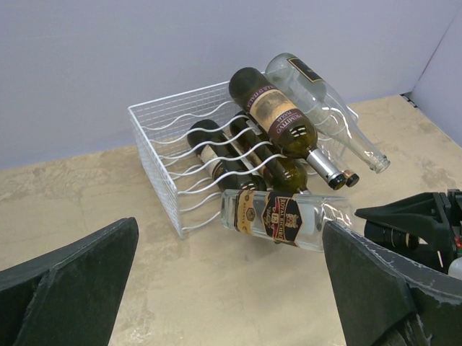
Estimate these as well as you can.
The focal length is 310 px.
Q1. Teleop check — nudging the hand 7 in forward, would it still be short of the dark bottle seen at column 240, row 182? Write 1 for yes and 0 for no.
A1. 1

